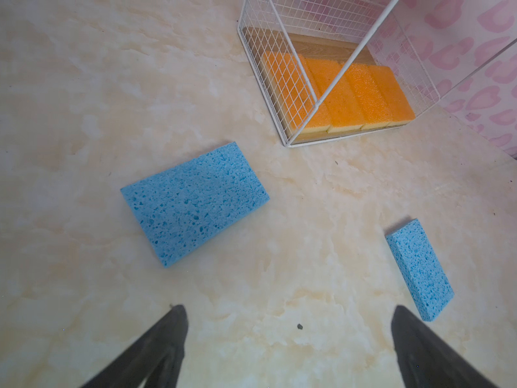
Should a rope on the orange sponge at <402, 112> be pulled leftwards to centre it in the frame? Answer: yes
Tap the blue sponge at <186, 202> on its side nearest the orange sponge at <402, 112>. Does it scoot right or left as the camera sees it? Answer: left
At a constant speed, which of the blue sponge at <186, 202> or the orange sponge at <402, 112> would the camera reach sooner if heading straight for it? Answer: the blue sponge
If the true camera distance of the orange sponge at <402, 112> were mistakenly recorded as the distance of the blue sponge at <186, 202>, would the recorded value for the blue sponge at <186, 202> be too low or too high? Answer: too high
